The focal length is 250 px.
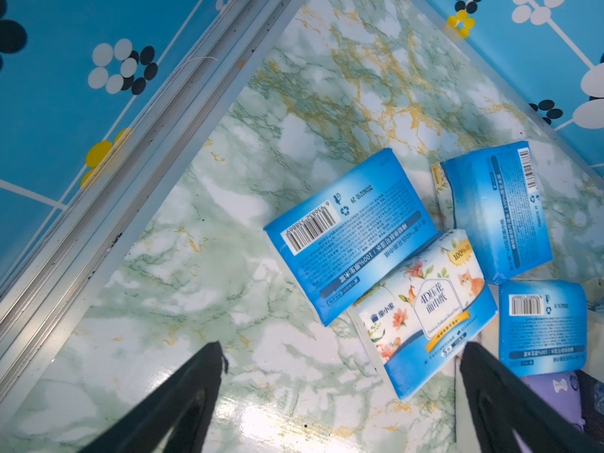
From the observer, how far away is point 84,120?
0.23 meters

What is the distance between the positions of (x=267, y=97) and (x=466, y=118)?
0.26 meters

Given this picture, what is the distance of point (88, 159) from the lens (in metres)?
0.26

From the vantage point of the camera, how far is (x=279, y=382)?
265 millimetres

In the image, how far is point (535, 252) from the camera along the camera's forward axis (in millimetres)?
244

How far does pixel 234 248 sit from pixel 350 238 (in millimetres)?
117

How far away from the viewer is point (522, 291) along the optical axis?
243mm

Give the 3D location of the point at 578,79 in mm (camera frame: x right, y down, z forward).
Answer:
(388, -193, 294)

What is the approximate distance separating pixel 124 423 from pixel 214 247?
18.9cm

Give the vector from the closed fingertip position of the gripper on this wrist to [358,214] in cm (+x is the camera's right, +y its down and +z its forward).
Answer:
(3.5, -5.5, 11.2)

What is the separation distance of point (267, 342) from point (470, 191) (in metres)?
0.25

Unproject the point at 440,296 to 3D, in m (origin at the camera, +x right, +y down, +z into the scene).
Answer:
(0.128, 0.060, 0.220)

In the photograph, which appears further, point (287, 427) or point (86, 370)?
point (287, 427)

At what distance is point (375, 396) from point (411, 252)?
16.6cm

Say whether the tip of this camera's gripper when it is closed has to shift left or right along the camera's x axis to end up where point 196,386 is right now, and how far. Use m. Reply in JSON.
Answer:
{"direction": "left", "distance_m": 0.049}

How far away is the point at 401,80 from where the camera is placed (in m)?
0.29

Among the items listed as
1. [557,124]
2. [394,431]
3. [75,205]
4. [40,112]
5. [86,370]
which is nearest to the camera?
[40,112]

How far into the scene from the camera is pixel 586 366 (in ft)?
0.86

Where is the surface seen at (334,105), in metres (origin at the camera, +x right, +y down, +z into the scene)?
(0.039, -0.129, 0.279)

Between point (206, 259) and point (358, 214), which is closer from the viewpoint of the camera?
point (358, 214)

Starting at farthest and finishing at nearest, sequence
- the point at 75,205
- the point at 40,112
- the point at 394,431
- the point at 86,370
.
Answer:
1. the point at 394,431
2. the point at 75,205
3. the point at 86,370
4. the point at 40,112

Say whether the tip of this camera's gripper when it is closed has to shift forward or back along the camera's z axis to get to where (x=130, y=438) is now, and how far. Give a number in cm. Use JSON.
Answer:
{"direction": "back", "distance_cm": 2.6}

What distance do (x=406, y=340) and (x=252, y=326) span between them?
0.14m

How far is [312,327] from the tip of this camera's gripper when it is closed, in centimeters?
18.2

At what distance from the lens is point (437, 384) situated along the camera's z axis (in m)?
0.30

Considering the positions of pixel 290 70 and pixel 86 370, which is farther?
pixel 290 70

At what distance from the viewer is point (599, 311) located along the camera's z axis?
263 millimetres
